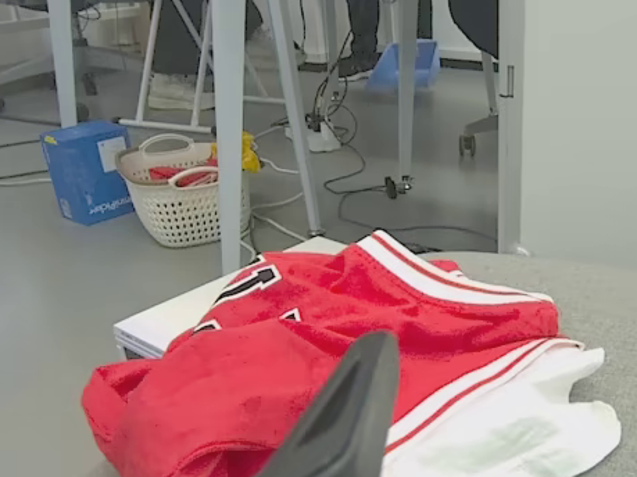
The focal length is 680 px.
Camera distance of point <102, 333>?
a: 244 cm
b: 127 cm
b
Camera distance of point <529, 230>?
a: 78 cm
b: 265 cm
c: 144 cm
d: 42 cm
a
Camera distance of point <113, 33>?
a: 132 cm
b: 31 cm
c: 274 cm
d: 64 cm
c
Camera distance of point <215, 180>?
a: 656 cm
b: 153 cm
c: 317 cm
b
